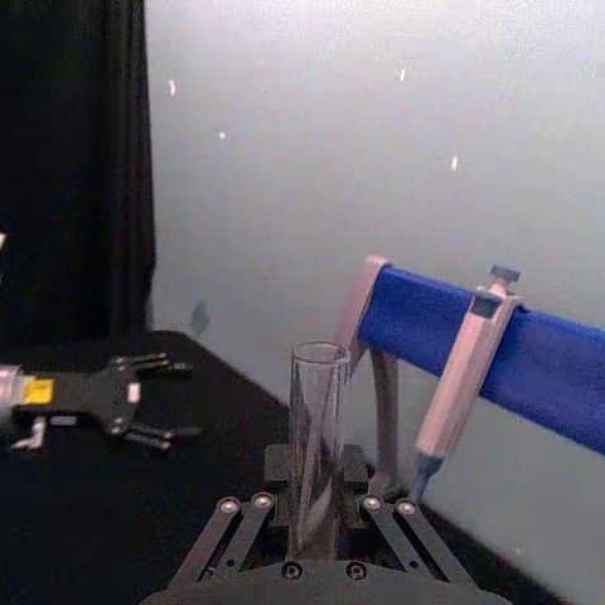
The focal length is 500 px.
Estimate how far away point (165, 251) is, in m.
0.996
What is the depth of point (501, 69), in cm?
43.5
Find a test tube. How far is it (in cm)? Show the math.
Location: (316, 446)
Edge pixels: (288, 449), (340, 452)
Apparent size = sqrt((340 - 288)^2 + (452 - 449)^2) = 52 px
Physical size: about 1.4 cm
Depth = focal length * physical size / apparent size = 500 * 1.4 / 52 = 13.5 cm
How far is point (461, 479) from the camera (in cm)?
51.1
